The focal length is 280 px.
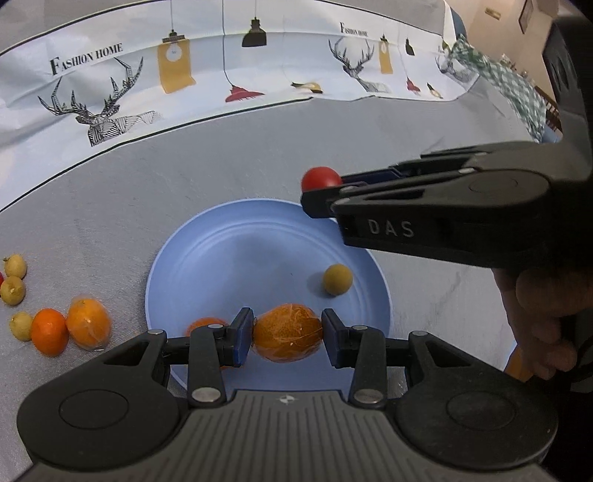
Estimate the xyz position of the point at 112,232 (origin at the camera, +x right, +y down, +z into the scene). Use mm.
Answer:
(-178, -15, 235)

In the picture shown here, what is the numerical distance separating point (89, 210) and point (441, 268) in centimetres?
41.1

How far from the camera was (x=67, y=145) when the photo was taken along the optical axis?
28.9 cm

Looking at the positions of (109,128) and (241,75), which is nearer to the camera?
(109,128)

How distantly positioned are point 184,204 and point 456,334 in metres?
0.323

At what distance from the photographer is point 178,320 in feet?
0.647

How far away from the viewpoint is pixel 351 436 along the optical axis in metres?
0.047

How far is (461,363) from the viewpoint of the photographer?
2.68 inches

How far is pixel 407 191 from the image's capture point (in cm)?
9.5

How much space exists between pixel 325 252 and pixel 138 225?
0.190 metres

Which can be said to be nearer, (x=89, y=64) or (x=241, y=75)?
(x=89, y=64)

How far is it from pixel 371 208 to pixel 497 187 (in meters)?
0.048

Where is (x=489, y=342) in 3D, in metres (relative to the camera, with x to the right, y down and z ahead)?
(0.235, 0.112, 0.246)

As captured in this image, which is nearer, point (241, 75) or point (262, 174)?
point (262, 174)

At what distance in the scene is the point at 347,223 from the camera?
4.29 inches

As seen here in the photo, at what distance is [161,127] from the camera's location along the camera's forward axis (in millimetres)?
344

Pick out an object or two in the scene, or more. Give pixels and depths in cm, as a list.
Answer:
- plastic-wrapped orange (287, 337): 12.8 cm
- blue plate (230, 252): 24.7 cm
- small yellow-green fruit (337, 279): 23.1 cm

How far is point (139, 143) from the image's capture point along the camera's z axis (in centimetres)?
31.7
